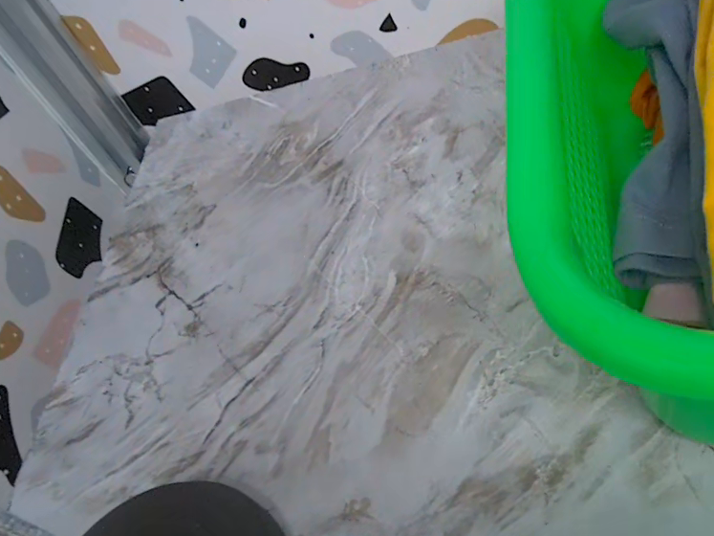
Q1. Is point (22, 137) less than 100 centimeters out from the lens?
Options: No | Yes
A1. Yes

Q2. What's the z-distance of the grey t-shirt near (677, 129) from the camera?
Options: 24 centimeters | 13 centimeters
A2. 24 centimeters

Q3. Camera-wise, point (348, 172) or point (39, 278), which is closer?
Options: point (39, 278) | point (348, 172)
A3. point (348, 172)

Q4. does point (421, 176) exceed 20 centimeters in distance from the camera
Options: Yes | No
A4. Yes

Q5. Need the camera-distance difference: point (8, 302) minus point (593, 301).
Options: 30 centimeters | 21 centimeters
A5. 30 centimeters

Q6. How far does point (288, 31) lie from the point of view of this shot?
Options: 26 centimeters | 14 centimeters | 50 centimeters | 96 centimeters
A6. 50 centimeters

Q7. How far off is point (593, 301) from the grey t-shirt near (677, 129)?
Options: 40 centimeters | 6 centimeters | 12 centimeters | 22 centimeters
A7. 12 centimeters

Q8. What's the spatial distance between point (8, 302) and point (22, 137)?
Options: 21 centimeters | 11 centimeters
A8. 11 centimeters

